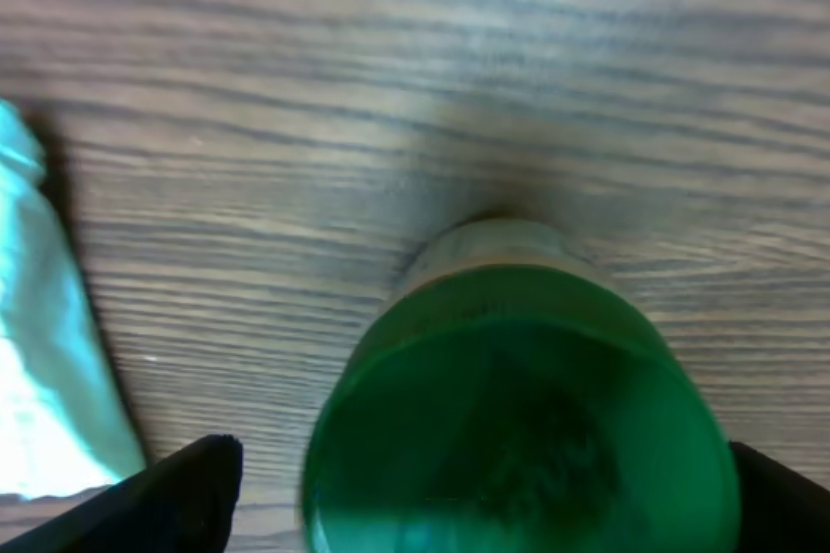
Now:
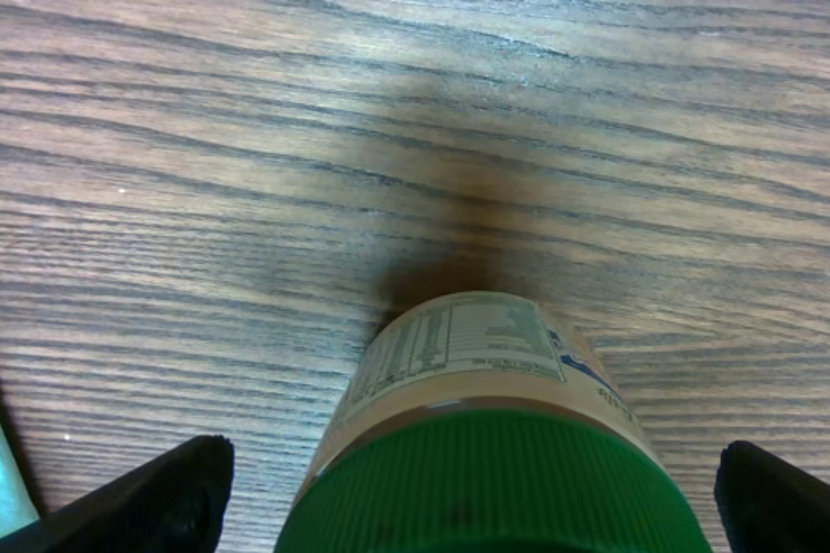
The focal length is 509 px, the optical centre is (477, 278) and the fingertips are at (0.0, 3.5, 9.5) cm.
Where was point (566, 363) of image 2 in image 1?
[571, 255]
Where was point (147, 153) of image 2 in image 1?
[219, 109]
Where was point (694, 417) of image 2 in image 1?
[699, 339]
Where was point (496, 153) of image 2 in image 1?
[513, 100]
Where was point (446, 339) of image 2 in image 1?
[470, 242]
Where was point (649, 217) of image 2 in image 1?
[650, 153]
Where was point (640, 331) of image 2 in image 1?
[645, 258]
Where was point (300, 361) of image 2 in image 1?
[347, 289]
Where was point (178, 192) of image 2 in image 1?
[245, 142]
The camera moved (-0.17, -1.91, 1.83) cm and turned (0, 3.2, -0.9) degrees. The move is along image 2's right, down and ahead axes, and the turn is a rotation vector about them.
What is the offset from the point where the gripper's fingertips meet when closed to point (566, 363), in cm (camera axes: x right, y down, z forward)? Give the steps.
In image 1: (571, 255)
Lens distortion: small
Corrected for the turn = (571, 255) rotated by (0, -3.2, 0.9) degrees = (542, 256)
Disparity in y = 256 - 363 = -107 px
Pixels from centre = 256 - 278 = -22 px
Depth = (focal length * move down - pixels from centre * move ahead) / disparity = (509 * (-1.91) - (-22) * 1.83) / (-107) = (-972.19 - (-40.26)) / (-107) = -931.93 / (-107) = 8.7 cm
Right of the camera = (x - centre x) * depth / focal length = (566 - 477) * 8.7 / 509 = 1.5 cm
Down from the camera = (y - centre y) * depth / focal length = (363 - 278) * 8.7 / 509 = 1.5 cm
Offset = (right, down, depth) - fingertips = (1.5, 1.5, 8.7) - (0.0, 3.5, 9.5) = (1.5, -2.0, -0.8) cm
Between the fingers? no
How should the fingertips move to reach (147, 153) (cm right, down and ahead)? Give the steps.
In image 1: (219, 109)
Lens distortion: small
Corrected for the turn = (219, 109) rotated by (0, -3.2, 0.9) degrees = (185, 99)
Disparity in y = 99 - 153 = -54 px
Pixels from centre = 99 - 278 = -179 px
Depth = (focal length * move down - pixels from centre * move ahead) / disparity = (509 * (-1.91) - (-179) * 1.83) / (-54) = (-972.19 - (-327.57)) / (-54) = -644.62 / (-54) = 11.9 cm
Right of the camera = (x - centre x) * depth / focal length = (147 - 477) * 11.9 / 509 = -7.7 cm
Down from the camera = (y - centre y) * depth / focal length = (153 - 278) * 11.9 / 509 = -2.9 cm
Offset = (right, down, depth) - fingertips = (-7.7, -2.9, 11.9) - (0.0, 3.5, 9.5) = (-7.7, -6.4, 2.4) cm
Between the fingers? no
